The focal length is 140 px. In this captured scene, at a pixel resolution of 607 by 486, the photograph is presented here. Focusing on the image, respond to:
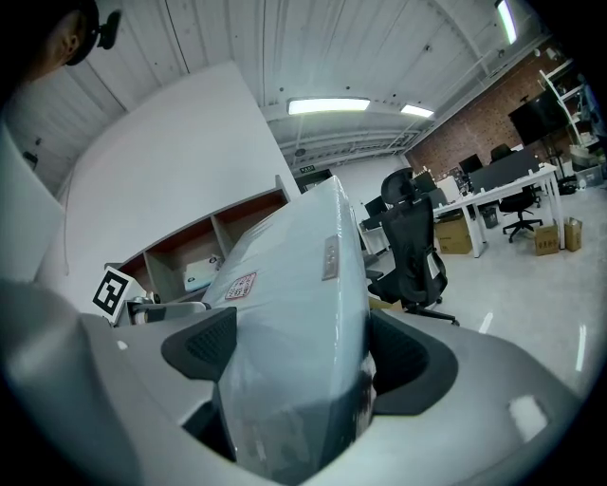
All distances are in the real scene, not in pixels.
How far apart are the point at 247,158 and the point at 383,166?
15.075 ft

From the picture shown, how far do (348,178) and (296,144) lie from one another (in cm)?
187.7

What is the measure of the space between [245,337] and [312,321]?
5.1cm

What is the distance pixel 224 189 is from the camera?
545 mm

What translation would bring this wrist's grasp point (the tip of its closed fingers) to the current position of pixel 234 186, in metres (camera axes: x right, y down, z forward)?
(-0.284, -0.285, 0.448)

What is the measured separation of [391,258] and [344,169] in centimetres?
257.8

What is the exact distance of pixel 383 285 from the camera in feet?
3.42

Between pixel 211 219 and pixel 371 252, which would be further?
pixel 371 252

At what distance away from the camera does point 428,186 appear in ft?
5.00

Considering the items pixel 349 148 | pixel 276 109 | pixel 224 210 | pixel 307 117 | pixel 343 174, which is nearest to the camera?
pixel 224 210

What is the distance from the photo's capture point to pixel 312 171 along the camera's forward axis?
2811 millimetres

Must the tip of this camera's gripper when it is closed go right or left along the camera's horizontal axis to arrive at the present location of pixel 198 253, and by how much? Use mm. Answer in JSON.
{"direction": "left", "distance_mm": 414}

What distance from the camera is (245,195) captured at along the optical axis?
55.8 centimetres

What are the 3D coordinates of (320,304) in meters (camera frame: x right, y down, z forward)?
(0.009, 0.033, 0.071)

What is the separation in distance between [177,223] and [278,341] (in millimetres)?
683

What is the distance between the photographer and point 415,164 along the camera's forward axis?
366.9 cm

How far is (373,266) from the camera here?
301.1 cm

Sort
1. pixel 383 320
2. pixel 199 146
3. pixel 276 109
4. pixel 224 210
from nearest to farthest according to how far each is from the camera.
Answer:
pixel 383 320, pixel 224 210, pixel 199 146, pixel 276 109

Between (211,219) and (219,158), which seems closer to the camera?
(211,219)

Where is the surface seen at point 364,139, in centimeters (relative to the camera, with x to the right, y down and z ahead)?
(139.3, -231.1, 270.0)

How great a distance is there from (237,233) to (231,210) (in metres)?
0.12

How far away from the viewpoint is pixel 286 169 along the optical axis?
0.61m

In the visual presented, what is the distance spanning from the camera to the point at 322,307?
0.07m

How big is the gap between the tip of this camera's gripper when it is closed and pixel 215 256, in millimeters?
454

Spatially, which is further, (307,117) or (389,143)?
(389,143)

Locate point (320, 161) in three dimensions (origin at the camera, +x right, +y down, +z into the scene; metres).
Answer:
(0.407, -1.904, 3.176)

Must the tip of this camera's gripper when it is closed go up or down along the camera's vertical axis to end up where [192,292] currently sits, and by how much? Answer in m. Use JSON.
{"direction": "down", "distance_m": 0.112}
